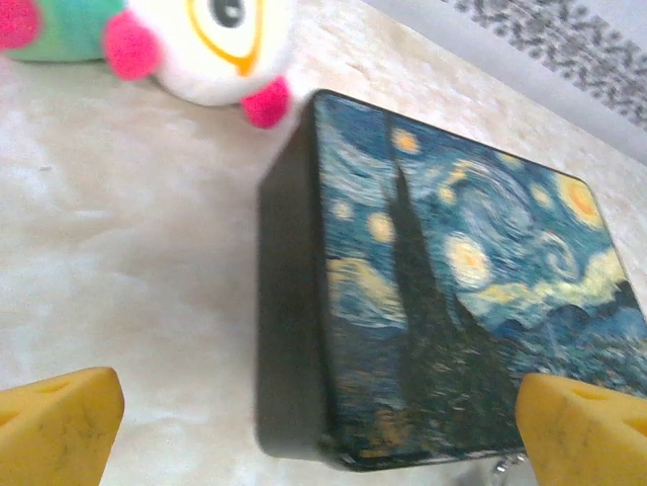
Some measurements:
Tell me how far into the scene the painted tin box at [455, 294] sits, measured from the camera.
The camera is 192 mm from the painted tin box at [455, 294].
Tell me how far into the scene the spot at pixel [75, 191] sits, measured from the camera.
The camera is 215 mm from the spot at pixel [75, 191].
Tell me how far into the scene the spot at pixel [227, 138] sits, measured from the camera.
The camera is 276 mm from the spot at pixel [227, 138].
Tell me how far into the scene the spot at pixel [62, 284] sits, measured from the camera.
The camera is 195 mm from the spot at pixel [62, 284].
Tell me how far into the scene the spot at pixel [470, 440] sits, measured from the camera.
The camera is 163 mm from the spot at pixel [470, 440].
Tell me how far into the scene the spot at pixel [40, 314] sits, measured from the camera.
The camera is 186 mm from the spot at pixel [40, 314].
